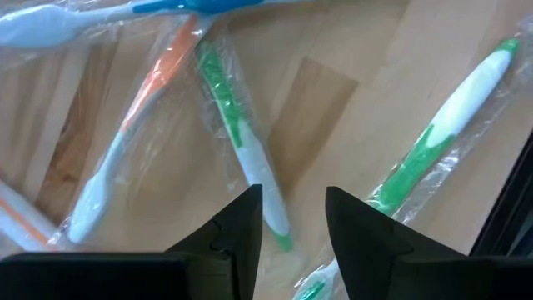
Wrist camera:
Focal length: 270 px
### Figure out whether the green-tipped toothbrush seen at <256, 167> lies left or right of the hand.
left

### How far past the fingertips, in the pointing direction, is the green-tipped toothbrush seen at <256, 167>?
2.1 cm

